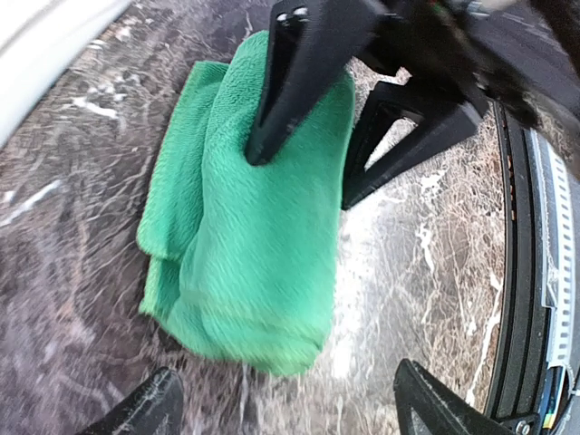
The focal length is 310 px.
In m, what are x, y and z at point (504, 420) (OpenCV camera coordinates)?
(0.178, 0.163, 0.168)

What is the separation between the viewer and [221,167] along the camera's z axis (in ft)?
0.384

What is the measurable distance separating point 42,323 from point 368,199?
8.31 inches

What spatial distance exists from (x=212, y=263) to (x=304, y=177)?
0.157 ft

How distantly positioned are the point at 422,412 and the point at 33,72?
0.245 meters

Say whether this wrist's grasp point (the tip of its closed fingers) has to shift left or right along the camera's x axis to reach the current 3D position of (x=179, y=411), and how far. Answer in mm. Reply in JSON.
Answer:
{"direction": "left", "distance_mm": 37}

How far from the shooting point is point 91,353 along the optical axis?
0.449ft

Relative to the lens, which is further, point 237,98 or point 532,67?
point 237,98

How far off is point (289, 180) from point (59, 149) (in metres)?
0.152

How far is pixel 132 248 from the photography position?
156 millimetres

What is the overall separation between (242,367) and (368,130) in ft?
0.465

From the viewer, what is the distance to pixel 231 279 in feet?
0.333

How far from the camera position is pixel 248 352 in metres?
0.097

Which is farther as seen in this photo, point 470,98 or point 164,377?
point 470,98

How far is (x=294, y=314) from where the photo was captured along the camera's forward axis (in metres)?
0.099

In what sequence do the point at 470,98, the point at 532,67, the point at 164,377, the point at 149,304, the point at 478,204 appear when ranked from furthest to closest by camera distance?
the point at 478,204, the point at 149,304, the point at 470,98, the point at 164,377, the point at 532,67

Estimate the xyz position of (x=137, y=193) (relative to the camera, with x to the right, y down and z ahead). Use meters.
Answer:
(-0.082, -0.014, 0.163)

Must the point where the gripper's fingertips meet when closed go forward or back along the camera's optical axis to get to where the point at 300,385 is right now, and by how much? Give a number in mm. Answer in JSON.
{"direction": "forward", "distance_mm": 63}

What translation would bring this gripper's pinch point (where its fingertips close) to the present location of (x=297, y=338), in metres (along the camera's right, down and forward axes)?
(0.003, -0.014, 0.006)

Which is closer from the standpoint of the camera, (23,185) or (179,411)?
(179,411)

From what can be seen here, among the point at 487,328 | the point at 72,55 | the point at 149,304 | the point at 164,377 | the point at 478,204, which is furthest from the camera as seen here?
the point at 478,204

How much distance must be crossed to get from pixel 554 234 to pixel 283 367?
285mm

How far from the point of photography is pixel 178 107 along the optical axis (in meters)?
0.166

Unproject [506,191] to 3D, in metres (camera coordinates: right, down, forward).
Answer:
(0.191, -0.023, 0.218)

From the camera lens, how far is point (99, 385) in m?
0.133

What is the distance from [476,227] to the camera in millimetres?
202

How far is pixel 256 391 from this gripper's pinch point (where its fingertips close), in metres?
0.072
